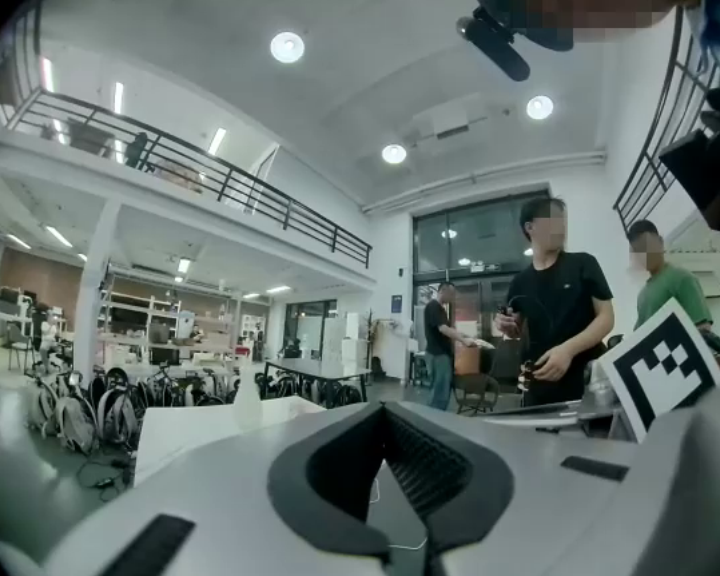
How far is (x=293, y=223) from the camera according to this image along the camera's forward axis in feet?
12.852

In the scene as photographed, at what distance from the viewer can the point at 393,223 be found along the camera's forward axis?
17.420 feet

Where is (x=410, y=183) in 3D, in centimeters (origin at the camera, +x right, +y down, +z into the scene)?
(128.8, -277.8, 495.6)

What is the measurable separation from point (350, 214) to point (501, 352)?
15.966 feet

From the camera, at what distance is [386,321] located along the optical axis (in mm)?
4729

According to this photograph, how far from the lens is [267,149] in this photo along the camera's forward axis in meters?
4.416

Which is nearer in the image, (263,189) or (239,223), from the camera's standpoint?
(239,223)

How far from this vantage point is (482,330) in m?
3.664

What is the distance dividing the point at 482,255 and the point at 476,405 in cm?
332.6

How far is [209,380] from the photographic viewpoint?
207.6 centimetres

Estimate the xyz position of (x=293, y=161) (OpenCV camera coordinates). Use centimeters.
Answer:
(-150.9, -281.9, 408.2)

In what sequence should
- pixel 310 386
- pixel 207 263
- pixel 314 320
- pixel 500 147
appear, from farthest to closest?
pixel 314 320 > pixel 207 263 > pixel 500 147 > pixel 310 386

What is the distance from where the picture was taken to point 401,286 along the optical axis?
15.626 ft

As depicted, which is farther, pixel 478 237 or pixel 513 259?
pixel 478 237

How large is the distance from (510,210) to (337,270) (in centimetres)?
419.2

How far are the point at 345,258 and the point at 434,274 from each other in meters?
2.105

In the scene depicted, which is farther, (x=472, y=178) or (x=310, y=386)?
(x=472, y=178)

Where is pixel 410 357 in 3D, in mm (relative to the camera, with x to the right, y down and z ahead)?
(1153, 1595, 4352)

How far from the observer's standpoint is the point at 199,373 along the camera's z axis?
2.073 metres

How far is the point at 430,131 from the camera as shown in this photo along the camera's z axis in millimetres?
3405

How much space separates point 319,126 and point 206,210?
283.6 centimetres

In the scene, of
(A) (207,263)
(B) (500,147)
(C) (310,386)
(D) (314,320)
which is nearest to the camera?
(C) (310,386)

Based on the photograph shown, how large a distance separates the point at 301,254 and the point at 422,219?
10.936 ft
